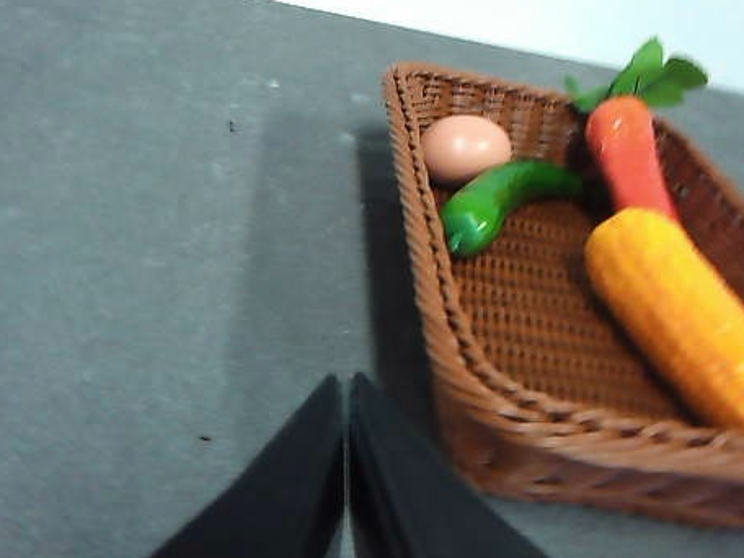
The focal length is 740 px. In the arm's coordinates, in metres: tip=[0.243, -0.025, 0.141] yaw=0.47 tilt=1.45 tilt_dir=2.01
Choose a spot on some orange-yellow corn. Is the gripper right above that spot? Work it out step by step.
Orange-yellow corn: at (697, 322)
Going straight down, the gripper lands: below the image
Error right in the image ≈ 0.165 m
Error up in the image ≈ 0.160 m
Image right, in the arm's axes = (cos(yaw), sin(yaw)) = (cos(0.47), sin(0.47)) = (0.892, 0.453)
Image up, in the arm's axes = (-sin(yaw), cos(yaw)) = (-0.453, 0.892)
Move = error right × image right + error up × image up = 0.165 × (0.892, 0.453) + 0.160 × (-0.453, 0.892) = (0.075, 0.217) m
Target = tip + move = (0.243, -0.025) + (0.075, 0.217) = (0.318, 0.192) m
Length of the move = √(0.075² + 0.217²) = 0.230 m
Lined up (within 0.02 m)? 0.230 ≥ 0.02, so no
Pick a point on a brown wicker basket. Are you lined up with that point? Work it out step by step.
Brown wicker basket: at (514, 433)
Going straight down, the gripper lands: below the image
Error right in the image ≈ 0.064 m
Error up in the image ≈ 0.068 m
Image right, in the arm's axes = (cos(yaw), sin(yaw)) = (cos(0.47), sin(0.47)) = (0.892, 0.453)
Image up, in the arm's axes = (-sin(yaw), cos(yaw)) = (-0.453, 0.892)
Move = error right × image right + error up × image up = 0.064 × (0.892, 0.453) + 0.068 × (-0.453, 0.892) = (0.026, 0.090) m
Target = tip + move = (0.243, -0.025) + (0.026, 0.090) = (0.269, 0.065) m
Length of the move = √(0.026² + 0.090²) = 0.094 m
Lined up (within 0.02 m)? 0.094 ≥ 0.02, so no
